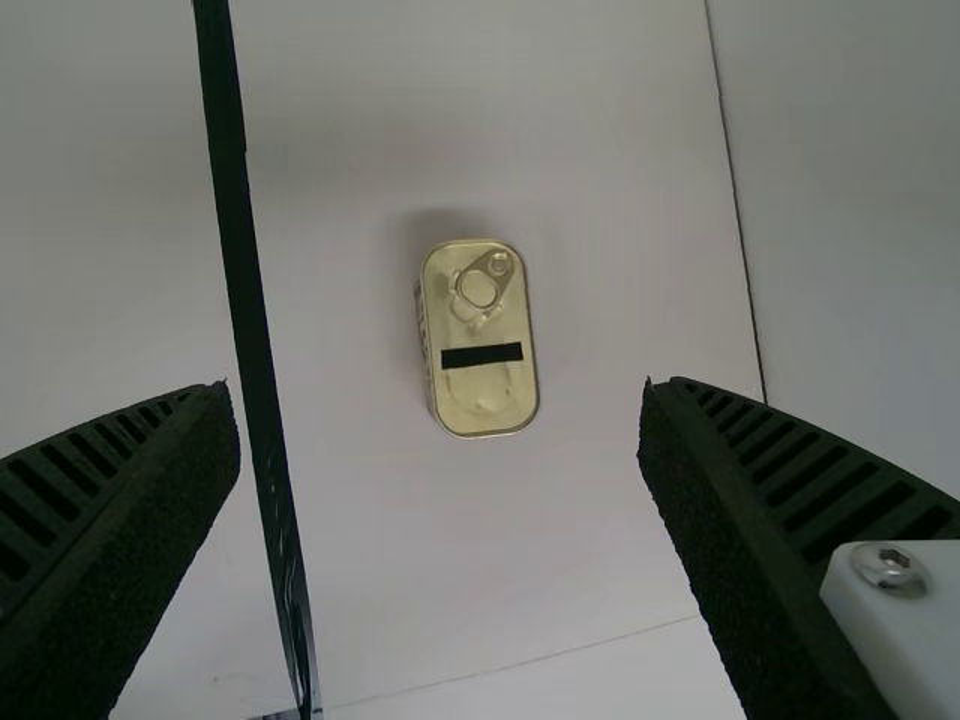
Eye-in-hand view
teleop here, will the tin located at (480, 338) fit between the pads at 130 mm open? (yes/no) yes
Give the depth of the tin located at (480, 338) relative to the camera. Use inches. 12.0 in
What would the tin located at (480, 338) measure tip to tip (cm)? 10.1 cm
